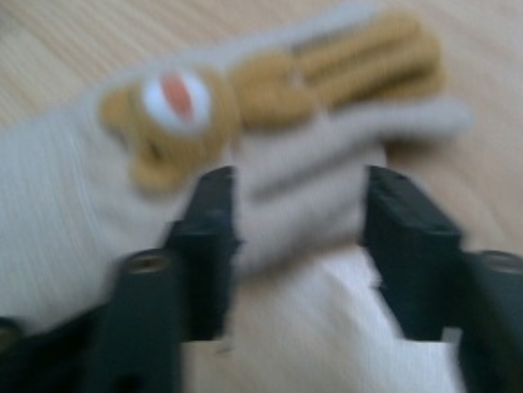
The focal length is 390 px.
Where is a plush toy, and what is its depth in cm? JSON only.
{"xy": [181, 112], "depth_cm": 16.1}
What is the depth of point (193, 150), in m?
0.16
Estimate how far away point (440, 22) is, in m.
0.20
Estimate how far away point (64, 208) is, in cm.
16.4
